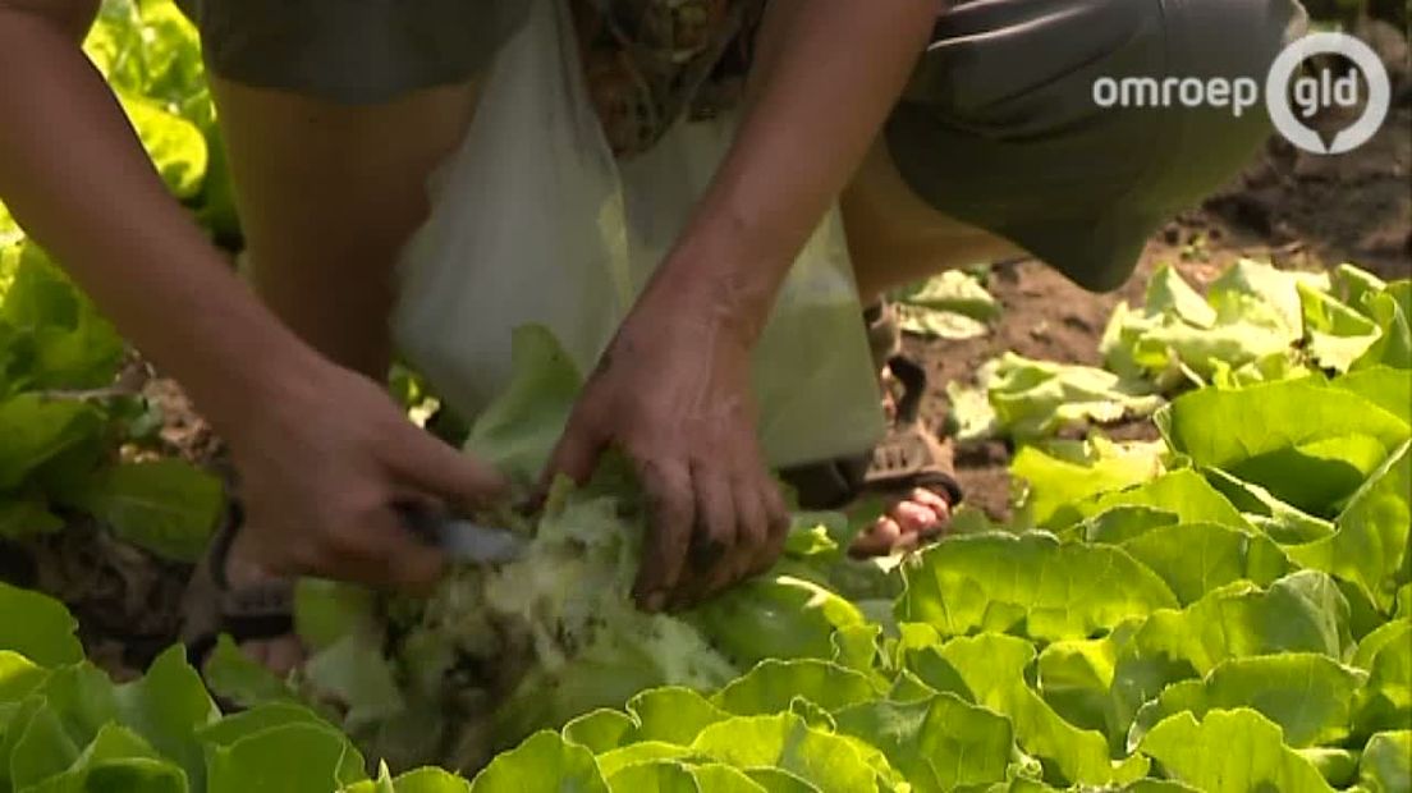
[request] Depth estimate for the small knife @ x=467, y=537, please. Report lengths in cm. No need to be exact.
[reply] I'd say 195 cm.
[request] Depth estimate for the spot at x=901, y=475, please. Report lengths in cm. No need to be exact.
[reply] I'd say 258 cm.
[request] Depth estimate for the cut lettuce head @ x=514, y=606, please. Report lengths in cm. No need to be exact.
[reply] I'd say 196 cm.
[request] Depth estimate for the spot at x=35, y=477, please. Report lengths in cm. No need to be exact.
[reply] I'd say 242 cm.
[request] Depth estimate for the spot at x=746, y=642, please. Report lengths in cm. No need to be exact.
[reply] I'd say 202 cm.
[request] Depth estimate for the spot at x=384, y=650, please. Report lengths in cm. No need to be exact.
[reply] I'd say 203 cm.
